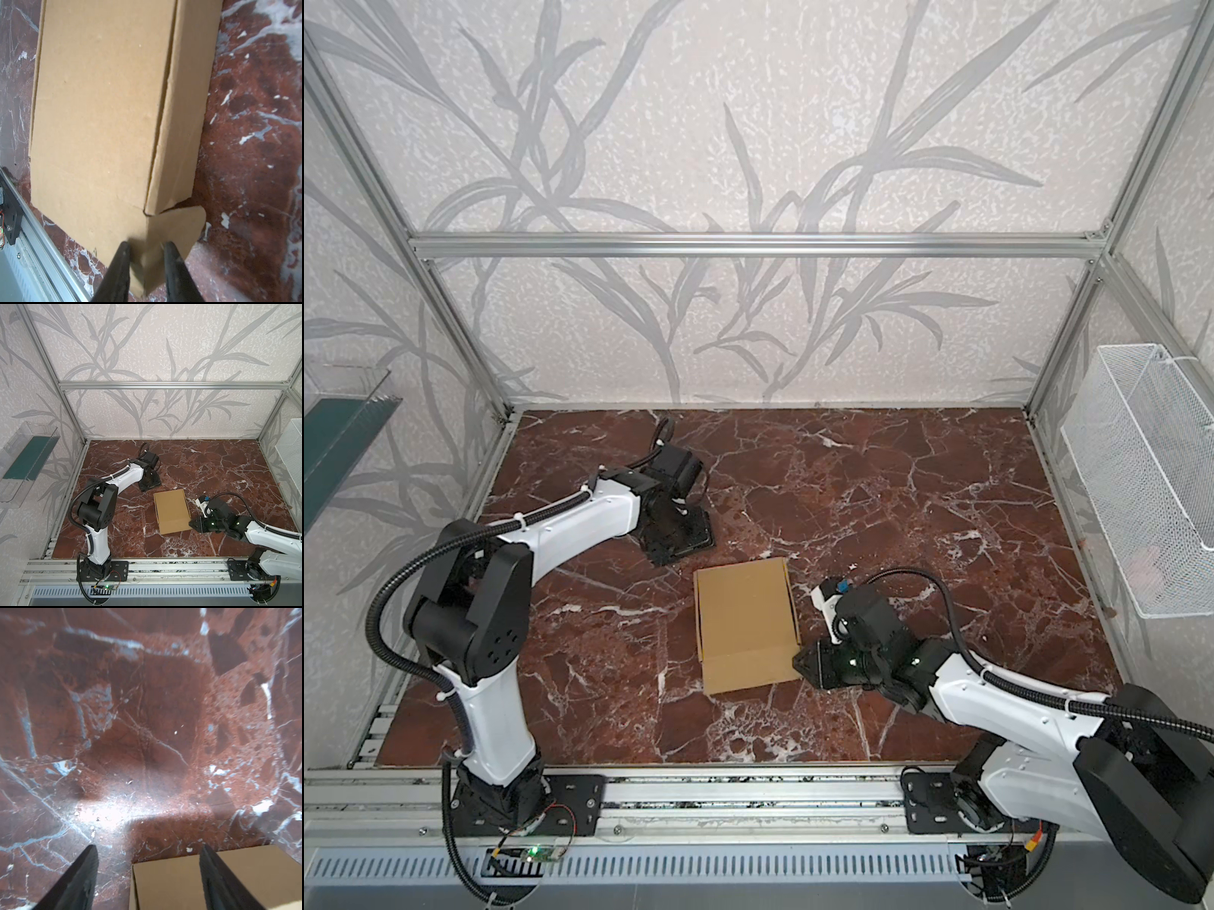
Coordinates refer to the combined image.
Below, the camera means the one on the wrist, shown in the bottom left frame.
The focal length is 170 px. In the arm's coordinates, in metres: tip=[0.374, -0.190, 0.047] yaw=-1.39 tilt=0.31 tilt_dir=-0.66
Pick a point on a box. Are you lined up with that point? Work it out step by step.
Box: at (167, 882)
Where the gripper would land: (135, 815)
Gap right in the picture: about 0.020 m
Gap up in the picture: about -0.046 m
Picture right, in the arm's axes = (cos(yaw), sin(yaw)) = (cos(-1.39), sin(-1.39)) = (0.180, -0.984)
Picture up, in the arm's axes = (-sin(yaw), cos(yaw)) = (0.984, 0.180)
Move = gap right * picture right + gap up * picture up = 0.020 * (0.180, -0.984) + (-0.046) * (0.984, 0.180) = (-0.042, -0.028) m
Goal = tip + move = (0.374, -0.190) + (-0.042, -0.028) = (0.332, -0.218) m
Distance to move = sqrt((-0.042)^2 + (-0.028)^2) = 0.050 m
Lined up (within 0.02 m)? 0.050 >= 0.02, so no
